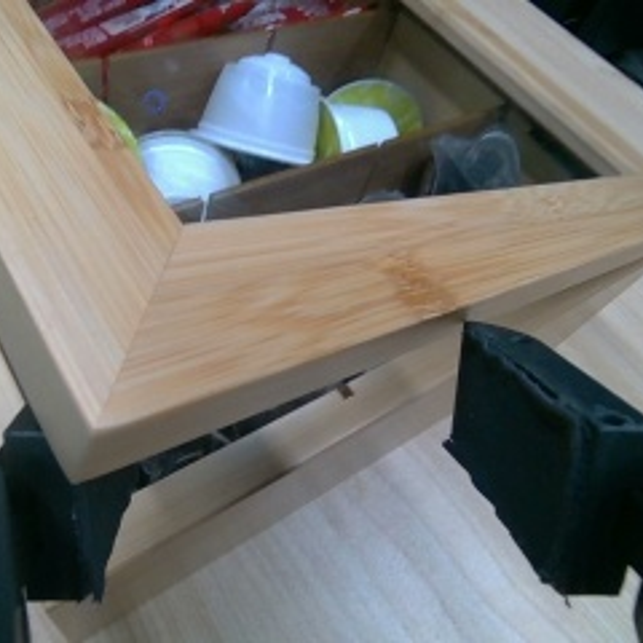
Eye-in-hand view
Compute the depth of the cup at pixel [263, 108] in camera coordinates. Depth: 0.205 metres.
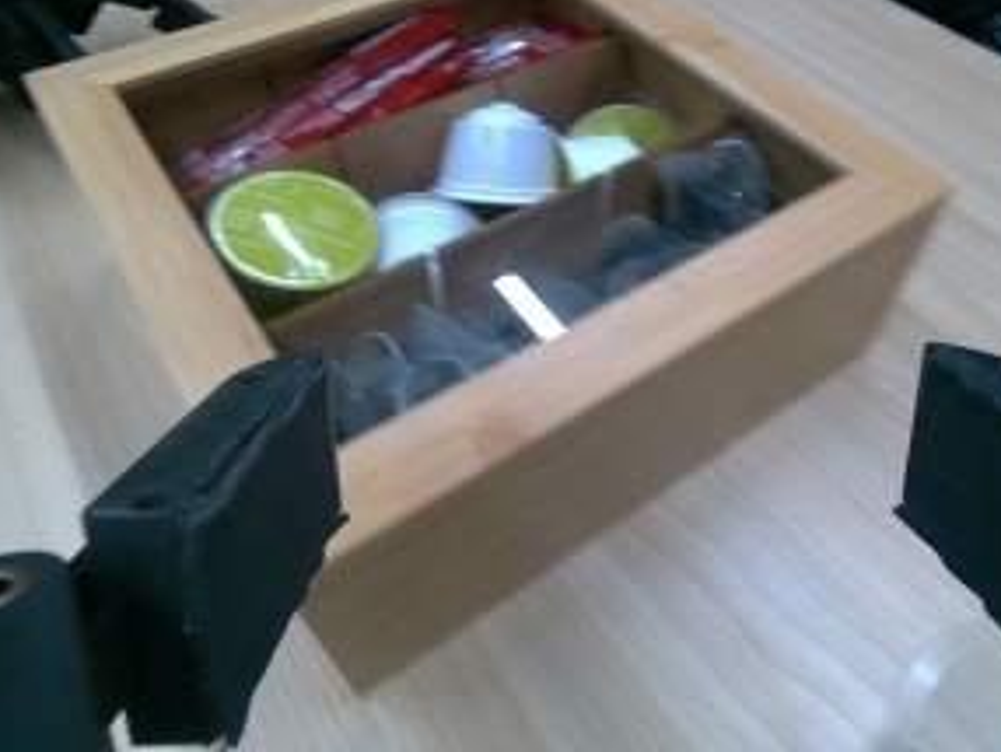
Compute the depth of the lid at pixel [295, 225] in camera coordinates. Depth: 0.248 metres.
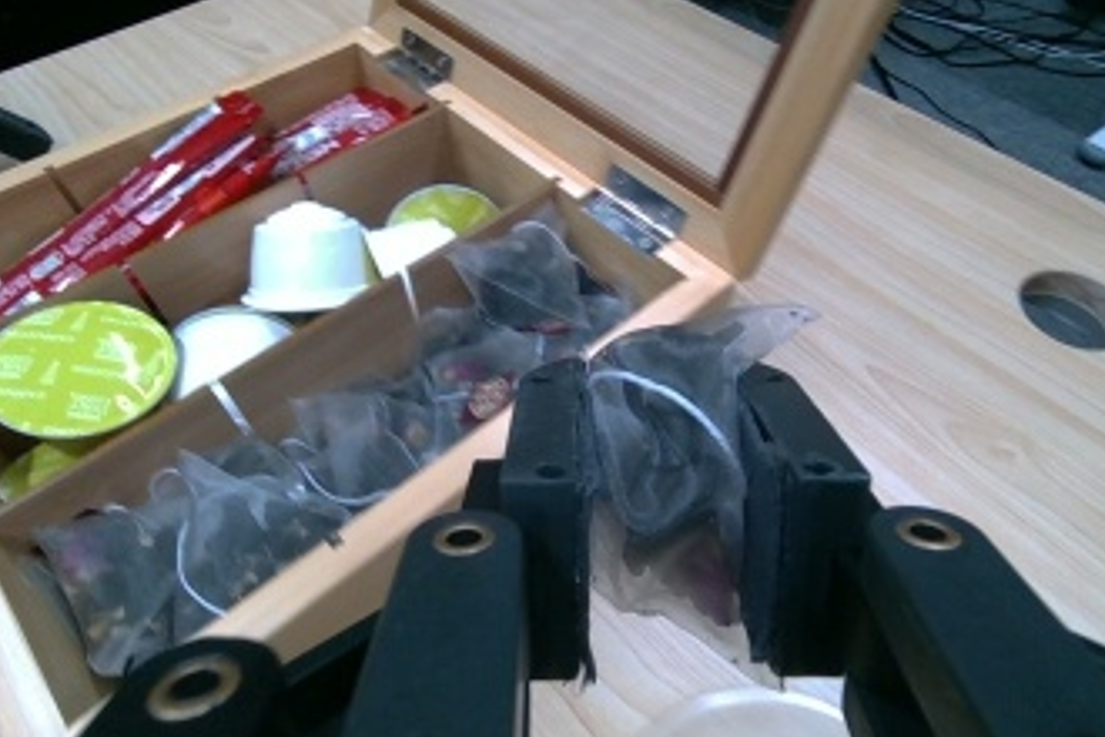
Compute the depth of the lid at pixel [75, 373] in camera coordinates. Depth: 0.225 metres.
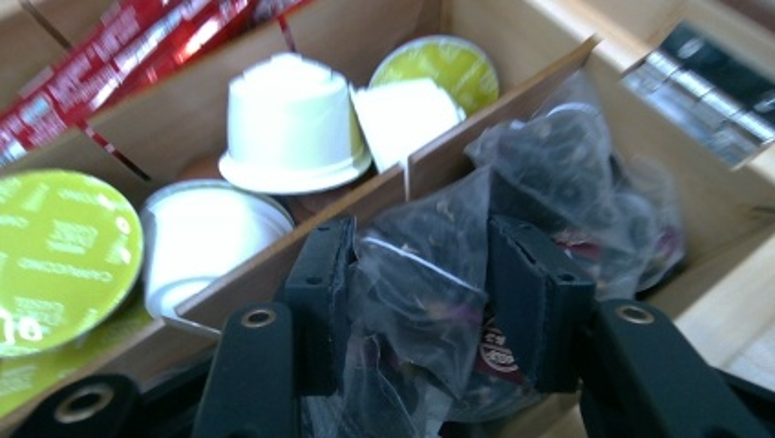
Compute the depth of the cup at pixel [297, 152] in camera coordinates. Depth: 0.120 metres.
